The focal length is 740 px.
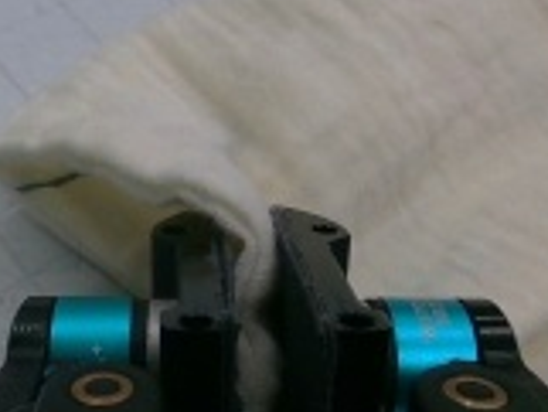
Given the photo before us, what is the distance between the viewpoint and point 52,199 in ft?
0.302

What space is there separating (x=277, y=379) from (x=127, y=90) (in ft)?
0.151

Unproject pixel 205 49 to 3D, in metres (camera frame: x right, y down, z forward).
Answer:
(-0.010, -0.023, 0.110)

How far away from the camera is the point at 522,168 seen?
0.116 metres

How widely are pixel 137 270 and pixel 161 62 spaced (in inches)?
1.32

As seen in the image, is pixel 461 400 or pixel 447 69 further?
pixel 447 69

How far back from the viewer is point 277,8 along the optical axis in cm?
12.1

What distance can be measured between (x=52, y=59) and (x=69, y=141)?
55 millimetres

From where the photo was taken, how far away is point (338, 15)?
124 millimetres

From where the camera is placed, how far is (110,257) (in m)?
0.091

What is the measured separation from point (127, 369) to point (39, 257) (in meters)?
0.057

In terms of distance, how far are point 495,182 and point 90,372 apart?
0.071 meters

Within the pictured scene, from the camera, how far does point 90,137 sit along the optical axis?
0.092 meters

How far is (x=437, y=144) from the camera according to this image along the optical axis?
4.42 inches

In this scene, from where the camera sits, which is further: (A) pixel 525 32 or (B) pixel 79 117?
(A) pixel 525 32

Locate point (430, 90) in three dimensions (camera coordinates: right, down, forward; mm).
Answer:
(23, -18, 118)

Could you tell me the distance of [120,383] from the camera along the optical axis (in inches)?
2.49

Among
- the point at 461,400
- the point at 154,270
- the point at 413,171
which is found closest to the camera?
the point at 461,400

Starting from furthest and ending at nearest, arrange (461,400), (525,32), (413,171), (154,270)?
(525,32), (413,171), (154,270), (461,400)

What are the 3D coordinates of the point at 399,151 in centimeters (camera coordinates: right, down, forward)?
(1.7, -0.8, 10.8)

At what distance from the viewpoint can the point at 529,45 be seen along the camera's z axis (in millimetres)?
136

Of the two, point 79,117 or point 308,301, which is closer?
point 308,301

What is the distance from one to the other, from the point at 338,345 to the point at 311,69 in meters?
0.053
